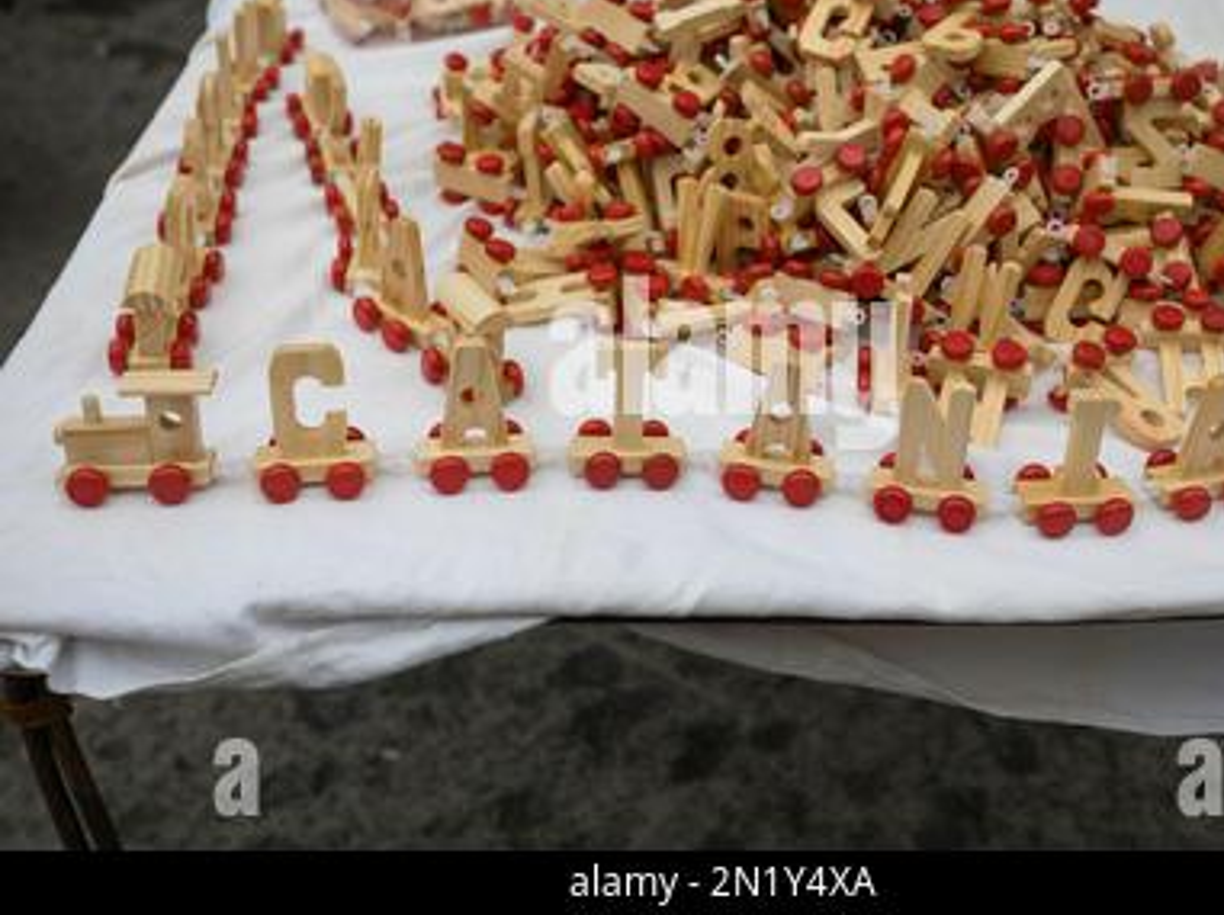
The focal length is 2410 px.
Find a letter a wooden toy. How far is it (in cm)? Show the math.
Location: (310, 444)
Edge pixels: (297, 345), (332, 496)
Size in the image = sqrt((332 - 297)**2 + (496 - 345)**2) = 155 px
Physical size ~ 6.2 cm
Distance from the camera = focal length * physical size / size in the image = 2410 * 6.2 / 155 = 96.4 cm
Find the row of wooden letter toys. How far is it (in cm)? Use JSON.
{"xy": [750, 463], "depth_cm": 96.4}
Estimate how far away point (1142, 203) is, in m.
1.10
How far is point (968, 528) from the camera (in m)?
0.95
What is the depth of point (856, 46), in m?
1.11
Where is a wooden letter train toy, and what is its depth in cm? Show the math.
Location: (139, 441)
Edge pixels: (59, 479), (213, 386)
Size in the image = sqrt((213 - 59)**2 + (479 - 386)**2) = 180 px
Physical size ~ 7.1 cm
Distance from the camera = focal length * physical size / size in the image = 2410 * 7.1 / 180 = 95.1 cm
